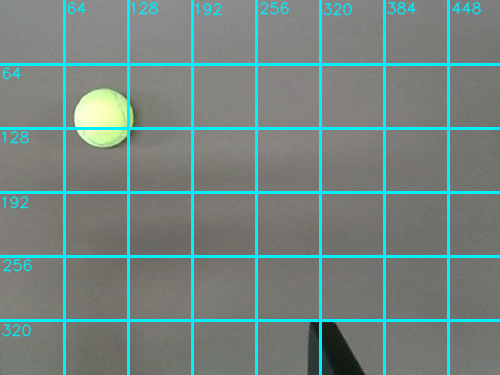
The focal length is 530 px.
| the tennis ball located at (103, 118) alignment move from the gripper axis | 8.5 centimeters to the left; 4.2 centimeters up. |
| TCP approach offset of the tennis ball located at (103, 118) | 42.4 centimeters. |
